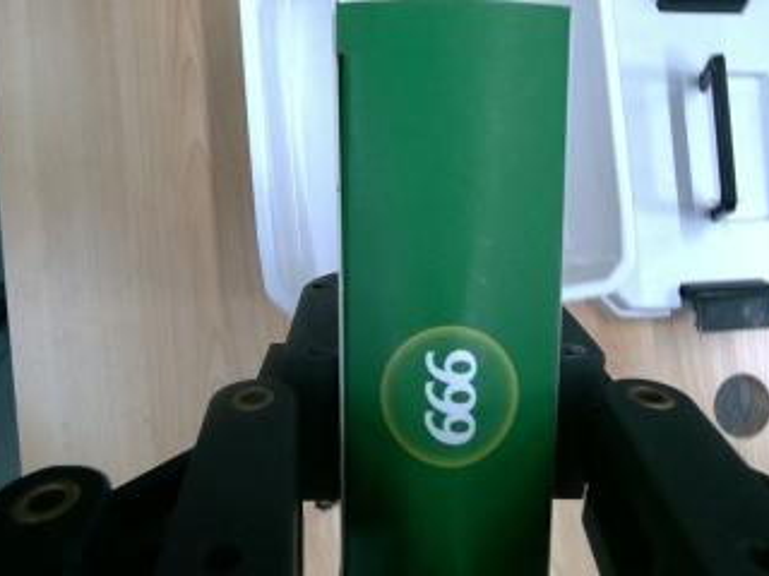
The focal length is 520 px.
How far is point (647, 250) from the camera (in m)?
0.360
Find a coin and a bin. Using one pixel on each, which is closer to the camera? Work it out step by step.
Coin: pixel (743, 404), depth ≈ 40.2 cm
Bin: pixel (272, 181), depth ≈ 23.0 cm
Comparison: 23.0 < 40.2
Closer to the camera: bin
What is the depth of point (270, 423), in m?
0.069
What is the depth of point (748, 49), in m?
0.376
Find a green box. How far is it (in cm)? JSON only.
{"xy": [452, 241], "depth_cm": 6.6}
